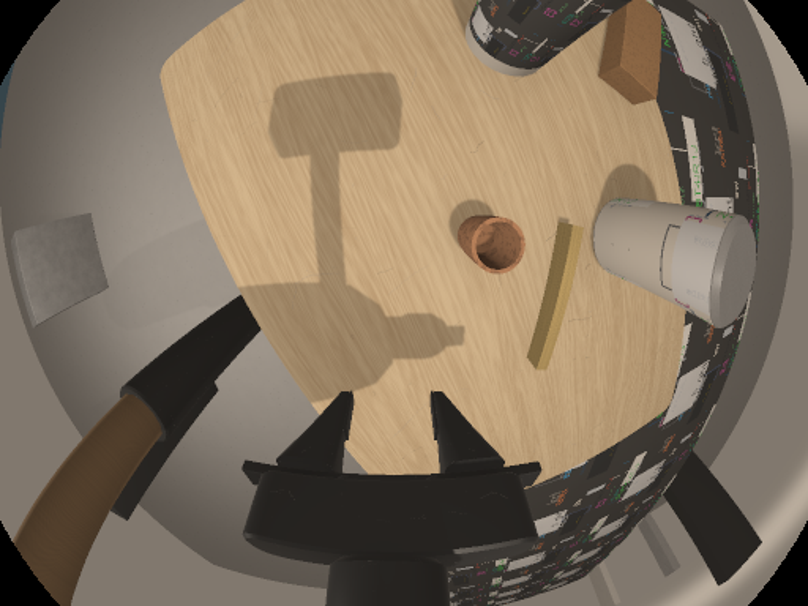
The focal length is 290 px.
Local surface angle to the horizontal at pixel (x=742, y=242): 0 deg
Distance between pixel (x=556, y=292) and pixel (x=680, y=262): 9.6 cm
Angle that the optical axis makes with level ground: 70 deg
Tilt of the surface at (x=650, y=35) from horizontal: 0 deg
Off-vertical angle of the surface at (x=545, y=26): 0 deg
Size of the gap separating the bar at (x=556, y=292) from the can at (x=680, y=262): 2.3 cm
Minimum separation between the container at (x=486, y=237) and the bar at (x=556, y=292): 4.7 cm
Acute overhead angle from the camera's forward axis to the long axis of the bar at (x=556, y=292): 9 deg
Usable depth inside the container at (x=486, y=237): 4.3 cm
